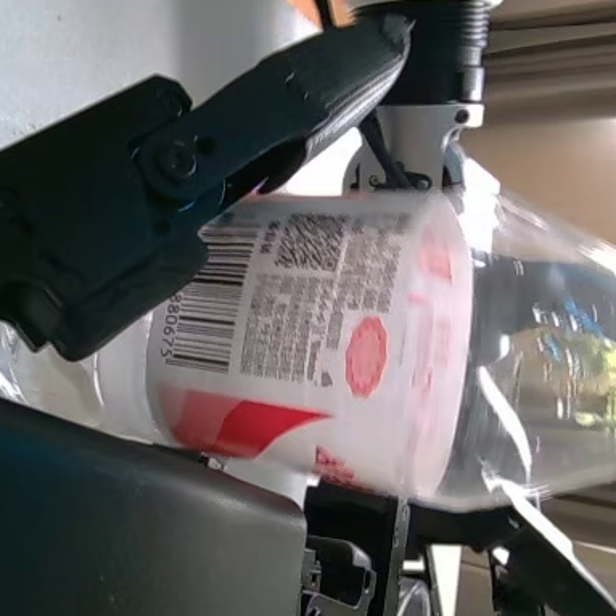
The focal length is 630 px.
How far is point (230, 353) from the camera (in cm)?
10.7
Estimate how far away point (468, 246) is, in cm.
9.5
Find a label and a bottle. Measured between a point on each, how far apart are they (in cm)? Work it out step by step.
Label: pixel (311, 349), depth: about 10.0 cm
Bottle: pixel (439, 349), depth: about 9.2 cm
Gap across the image: about 1.8 cm
Depth gap = 10.0 - 9.2 = 0.8 cm
Total distance = sqrt(gap across the image^2 + depth gap^2) = sqrt(1.8^2 + 0.8^2) = 2.0 cm
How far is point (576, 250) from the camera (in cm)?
9.9
